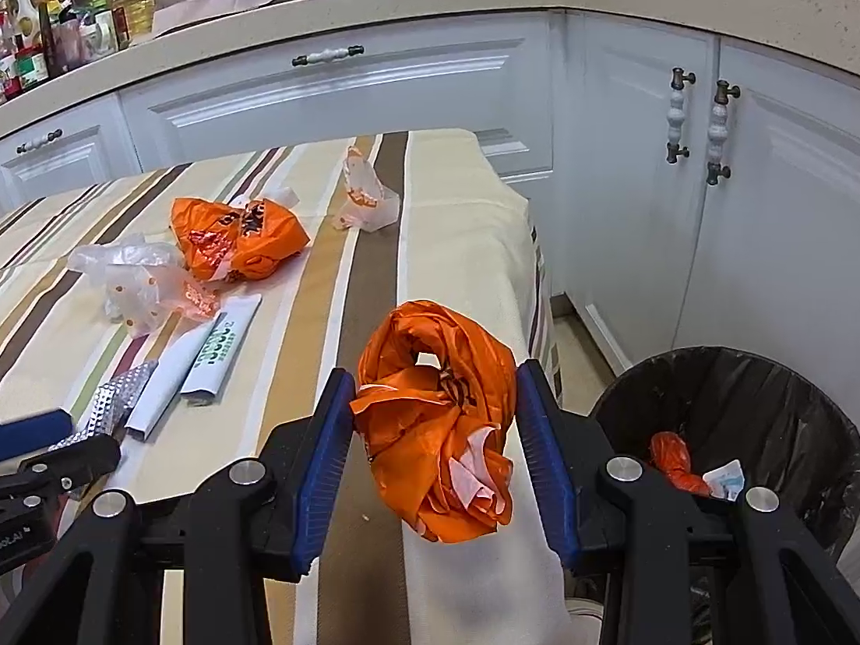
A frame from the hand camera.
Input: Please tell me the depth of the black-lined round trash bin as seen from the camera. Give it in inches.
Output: 15.9 inches.
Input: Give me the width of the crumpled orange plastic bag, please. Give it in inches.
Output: 1.4 inches.
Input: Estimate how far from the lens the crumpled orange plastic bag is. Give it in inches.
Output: 4.0 inches.
